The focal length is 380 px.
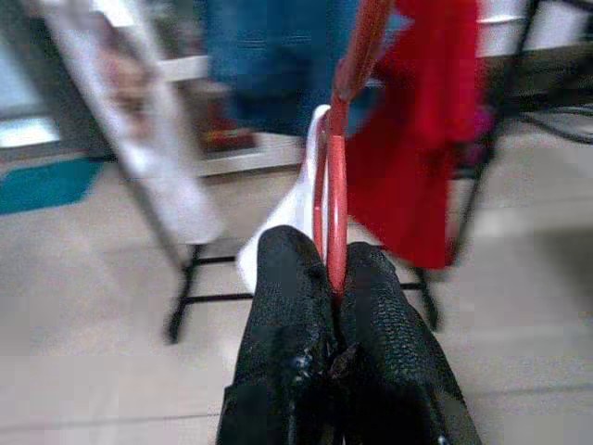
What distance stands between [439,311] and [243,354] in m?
0.911

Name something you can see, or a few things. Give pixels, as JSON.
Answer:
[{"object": "thin red plastic hanger", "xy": [336, 199]}]

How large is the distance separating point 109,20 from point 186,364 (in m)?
0.724

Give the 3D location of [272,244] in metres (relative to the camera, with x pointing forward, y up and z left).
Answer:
(0.084, -0.006, 0.005)

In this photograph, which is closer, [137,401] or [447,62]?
[447,62]

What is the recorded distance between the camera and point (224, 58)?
588 mm

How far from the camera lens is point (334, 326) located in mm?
67

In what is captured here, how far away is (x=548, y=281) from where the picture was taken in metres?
0.930

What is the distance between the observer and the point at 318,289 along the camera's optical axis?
6.8 cm

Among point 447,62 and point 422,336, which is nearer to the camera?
point 422,336

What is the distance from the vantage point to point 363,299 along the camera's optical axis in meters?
0.067

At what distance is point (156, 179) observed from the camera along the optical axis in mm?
720

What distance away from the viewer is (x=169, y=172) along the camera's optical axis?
0.697m

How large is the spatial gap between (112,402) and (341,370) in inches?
38.40

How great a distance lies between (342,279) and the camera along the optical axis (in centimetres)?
7.7

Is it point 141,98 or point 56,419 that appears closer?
point 141,98

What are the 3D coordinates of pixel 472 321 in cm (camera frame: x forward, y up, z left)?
(88.0, -24.4, -41.5)

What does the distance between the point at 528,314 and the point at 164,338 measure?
0.886m
